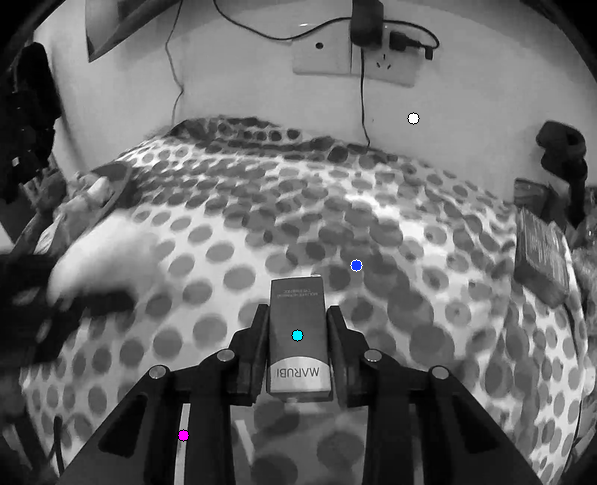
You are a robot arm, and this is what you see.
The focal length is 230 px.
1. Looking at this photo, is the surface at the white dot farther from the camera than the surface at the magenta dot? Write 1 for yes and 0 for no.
1
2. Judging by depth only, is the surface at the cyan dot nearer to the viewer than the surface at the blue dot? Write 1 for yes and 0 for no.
1
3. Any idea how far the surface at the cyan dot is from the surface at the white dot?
0.298 metres
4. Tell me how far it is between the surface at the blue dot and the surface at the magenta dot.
0.166 metres
